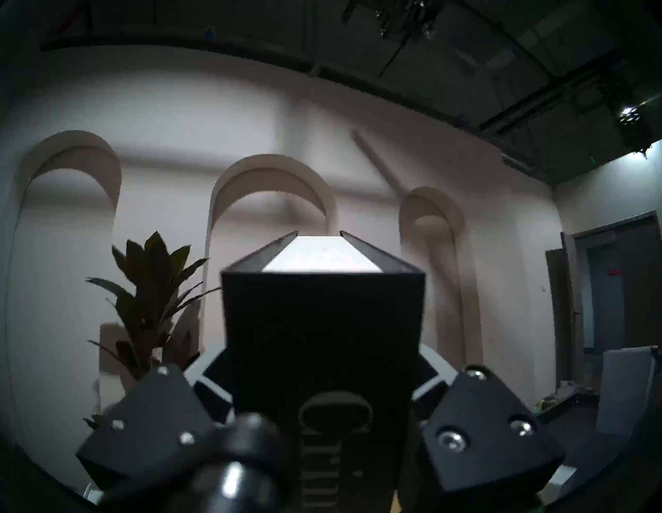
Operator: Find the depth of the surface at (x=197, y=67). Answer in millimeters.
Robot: 1519 mm
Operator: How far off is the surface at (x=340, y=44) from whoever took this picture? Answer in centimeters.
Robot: 317.5 cm
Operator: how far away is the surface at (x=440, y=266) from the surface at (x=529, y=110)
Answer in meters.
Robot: 2.967 m
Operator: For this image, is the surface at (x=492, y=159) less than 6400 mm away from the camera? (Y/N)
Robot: Y
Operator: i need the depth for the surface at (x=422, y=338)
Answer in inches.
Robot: 76.7 in
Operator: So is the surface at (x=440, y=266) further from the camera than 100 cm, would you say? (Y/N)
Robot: Y
